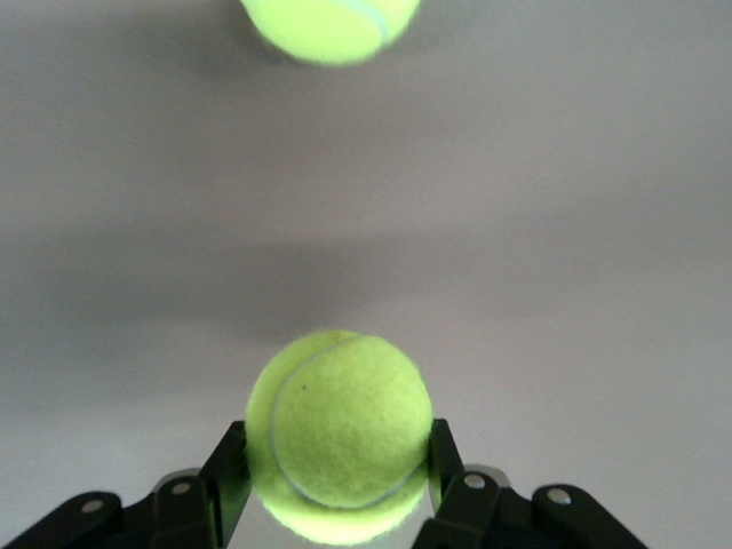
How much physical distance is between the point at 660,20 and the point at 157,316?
0.986 feet

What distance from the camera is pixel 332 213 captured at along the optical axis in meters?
0.236

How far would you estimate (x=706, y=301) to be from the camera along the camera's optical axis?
0.280 m

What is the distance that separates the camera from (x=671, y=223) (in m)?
0.249

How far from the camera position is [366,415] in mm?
126

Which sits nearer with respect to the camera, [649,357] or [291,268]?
[291,268]

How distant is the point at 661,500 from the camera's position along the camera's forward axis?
393 mm

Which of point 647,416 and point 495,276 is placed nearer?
point 495,276

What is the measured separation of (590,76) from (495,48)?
0.048 meters

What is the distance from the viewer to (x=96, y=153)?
0.214 m

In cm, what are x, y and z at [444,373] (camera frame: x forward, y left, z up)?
(30.0, -5.1, -6.6)

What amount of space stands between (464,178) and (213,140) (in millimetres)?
127

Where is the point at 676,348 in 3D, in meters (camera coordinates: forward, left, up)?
(0.299, -0.210, -0.049)

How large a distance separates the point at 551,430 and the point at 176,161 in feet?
1.033

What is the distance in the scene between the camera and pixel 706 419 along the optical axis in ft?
1.112

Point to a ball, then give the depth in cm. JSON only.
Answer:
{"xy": [329, 22], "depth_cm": 14.3}

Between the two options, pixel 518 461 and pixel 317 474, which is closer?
pixel 317 474

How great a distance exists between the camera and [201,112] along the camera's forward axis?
20.7cm
